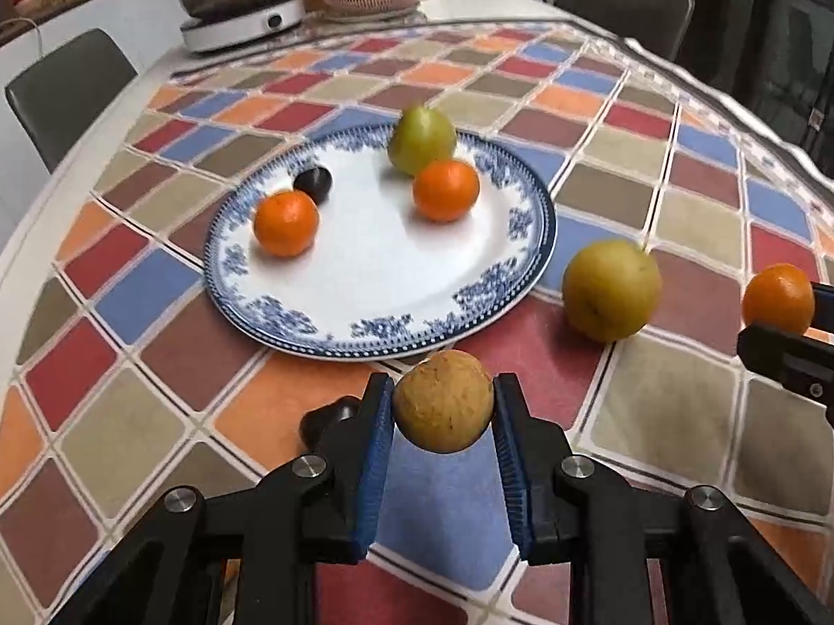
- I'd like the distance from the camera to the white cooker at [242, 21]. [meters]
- It's roughly 0.592 m from the lens.
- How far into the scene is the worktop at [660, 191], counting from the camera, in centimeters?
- The worktop at [660, 191] sits about 29.8 cm away.
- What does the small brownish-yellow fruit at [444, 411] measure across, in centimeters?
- Just about 2.8 cm.
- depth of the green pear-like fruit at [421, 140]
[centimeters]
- Depth: 27.6 cm.
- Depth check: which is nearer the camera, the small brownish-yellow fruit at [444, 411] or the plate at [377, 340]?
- The small brownish-yellow fruit, it seems.
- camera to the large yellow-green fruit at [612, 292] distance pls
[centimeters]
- 17.9 cm or so.
